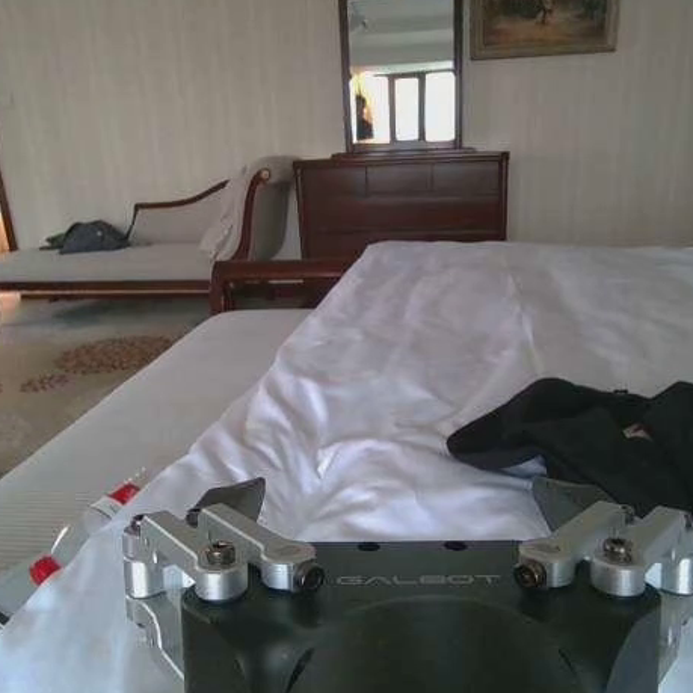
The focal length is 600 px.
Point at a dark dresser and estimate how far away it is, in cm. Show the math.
Position in the image: (360, 201)
Opposite edges: (299, 208), (507, 194)
Span in the image = √((507 - 299)² + (208 - 194)²) = 208 px
Physical span ≈ 112.8 cm
Distance = focal length · physical span / span in the image = 600 · 112.8 / 208 = 325.4 cm
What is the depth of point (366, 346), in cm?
92.7
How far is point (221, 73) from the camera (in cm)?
354.1
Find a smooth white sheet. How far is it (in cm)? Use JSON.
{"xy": [431, 334], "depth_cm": 98.7}
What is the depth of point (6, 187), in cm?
392.1
